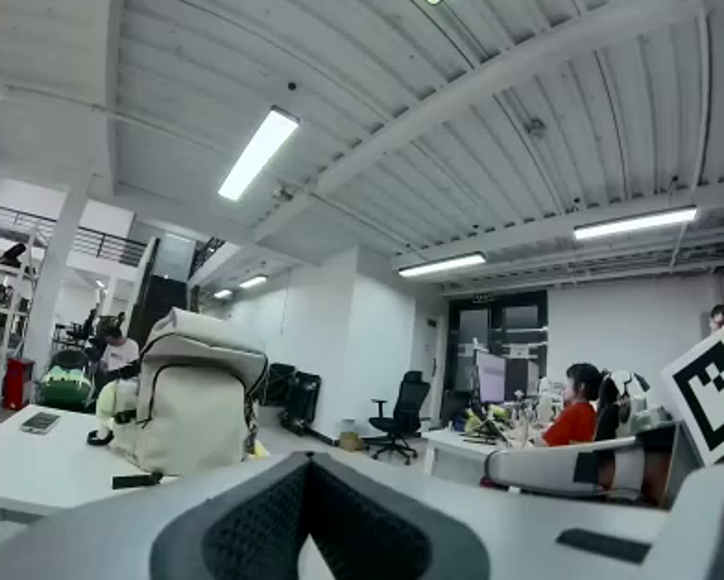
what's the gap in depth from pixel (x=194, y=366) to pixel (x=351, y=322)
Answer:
3.17 m
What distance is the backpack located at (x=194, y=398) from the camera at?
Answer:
0.53 m
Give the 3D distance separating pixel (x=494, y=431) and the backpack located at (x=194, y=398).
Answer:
1.54 m
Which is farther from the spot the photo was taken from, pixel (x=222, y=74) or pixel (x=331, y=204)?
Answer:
Pixel (x=331, y=204)
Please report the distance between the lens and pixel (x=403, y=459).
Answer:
3.07 m
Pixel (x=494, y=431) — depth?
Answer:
1.42 m
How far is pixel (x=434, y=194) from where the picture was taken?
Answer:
2.89 m
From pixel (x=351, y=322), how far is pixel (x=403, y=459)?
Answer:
1.87 m
